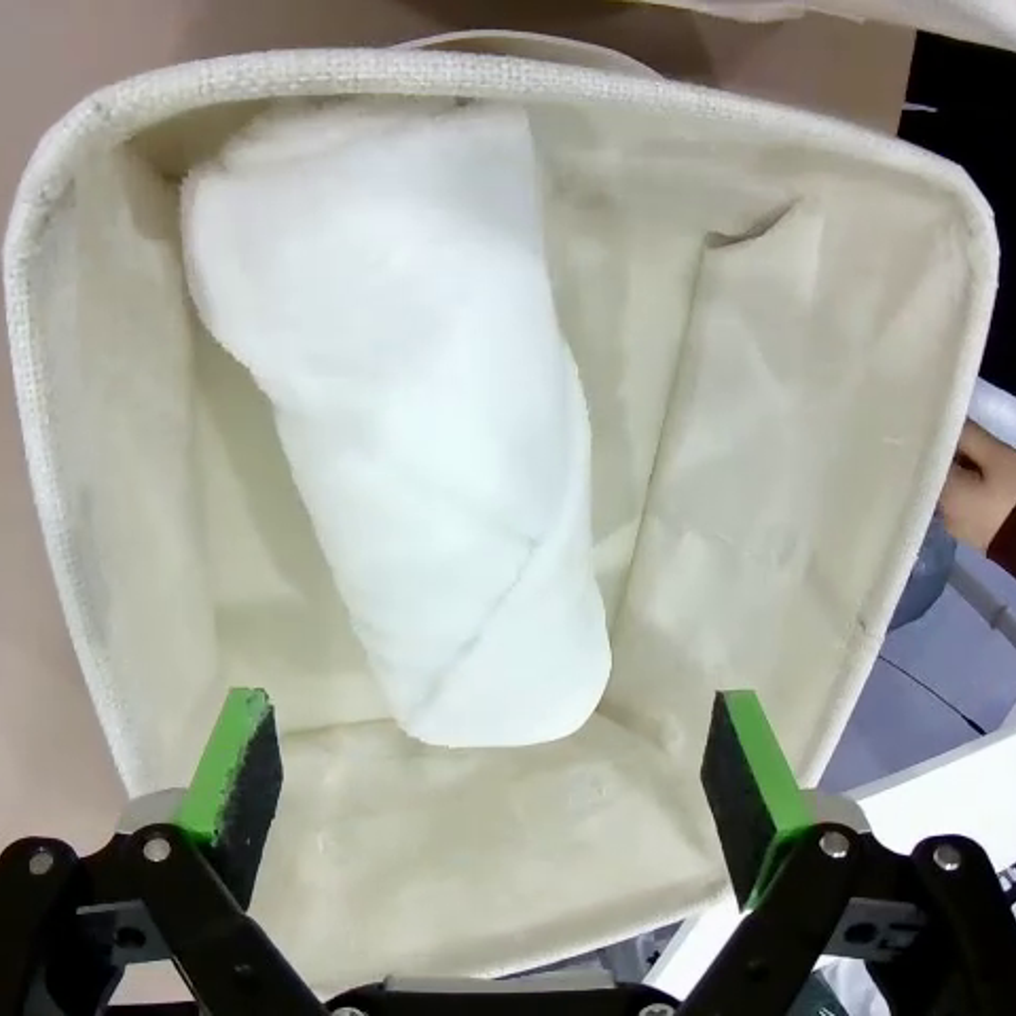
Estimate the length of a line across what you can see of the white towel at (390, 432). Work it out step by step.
True span ≈ 7.5 cm
Endpoints: (285, 453), (582, 394)
Span in the image = √((582 - 285)² + (453 - 394)²) = 303 px
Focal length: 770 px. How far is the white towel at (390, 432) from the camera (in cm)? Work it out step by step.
Distance from the camera = focal length · true span / span in the image = 770 · 7.5 / 303 = 19.1 cm
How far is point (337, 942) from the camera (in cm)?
24.7
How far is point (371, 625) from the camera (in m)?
0.218
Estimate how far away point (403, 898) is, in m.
0.266
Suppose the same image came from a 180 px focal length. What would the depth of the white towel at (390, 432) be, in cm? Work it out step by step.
Distance from the camera = focal length · true span / span in the image = 180 · 7.5 / 303 = 4.5 cm
